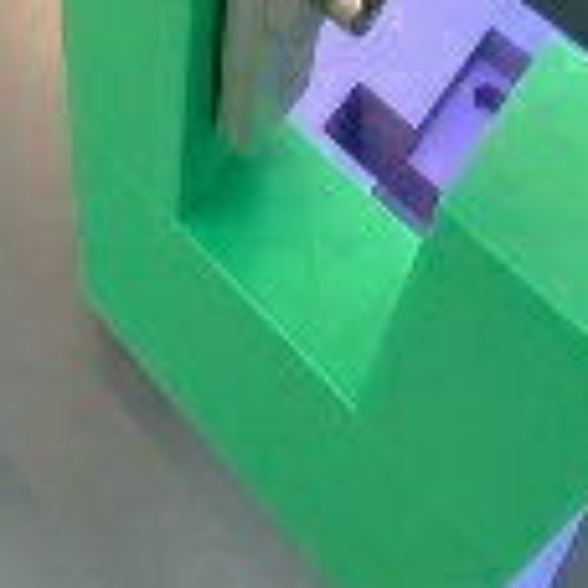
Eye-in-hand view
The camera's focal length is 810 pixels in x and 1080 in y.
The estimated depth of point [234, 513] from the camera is 39 centimeters.
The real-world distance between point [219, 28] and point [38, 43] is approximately 39 centimeters.
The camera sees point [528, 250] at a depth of 10 centimeters.
